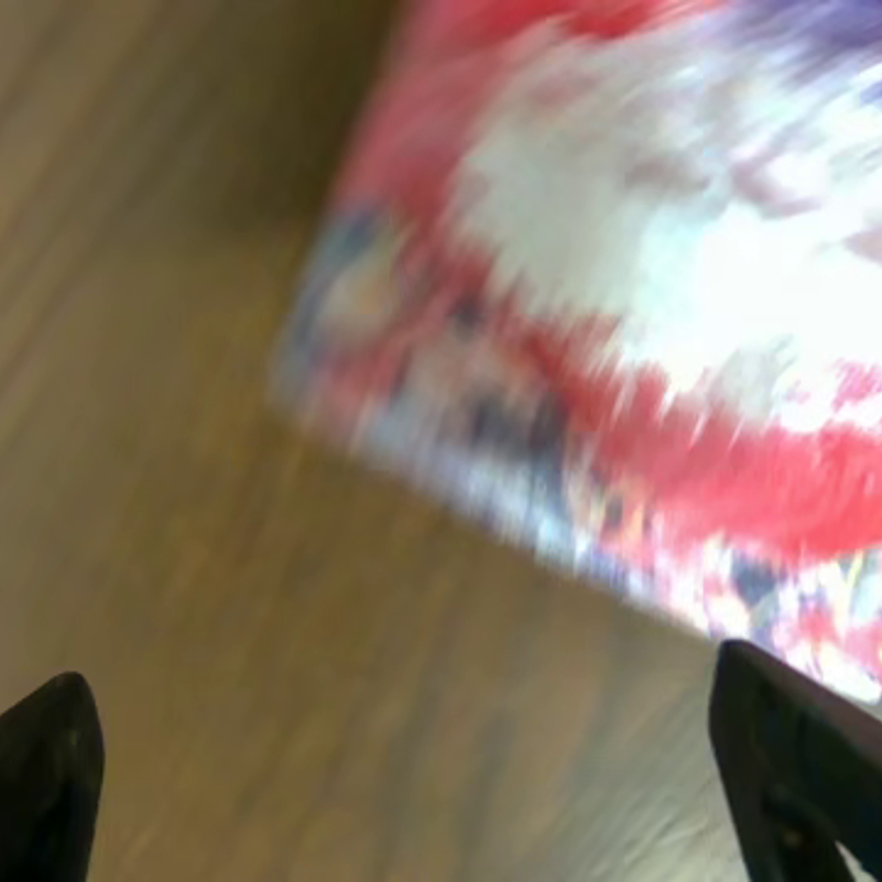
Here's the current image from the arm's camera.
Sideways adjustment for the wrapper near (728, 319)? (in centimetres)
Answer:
Right 5.3 cm
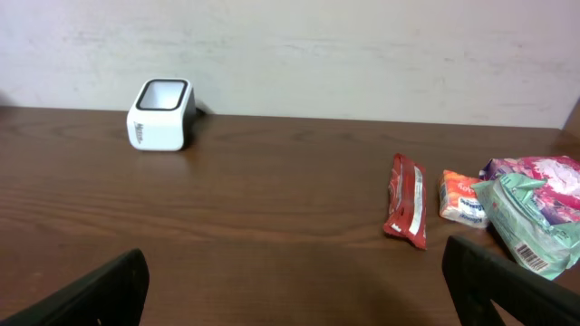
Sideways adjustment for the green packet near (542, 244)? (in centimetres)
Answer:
Right 23.7 cm
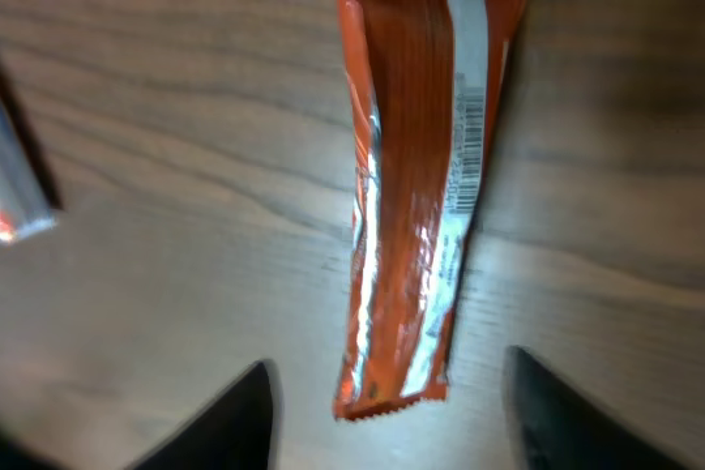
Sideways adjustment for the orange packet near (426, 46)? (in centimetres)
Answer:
Right 1.1 cm
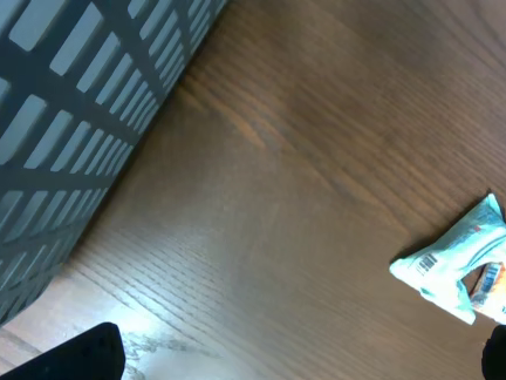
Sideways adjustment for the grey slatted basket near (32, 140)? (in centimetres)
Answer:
Left 10.3 cm
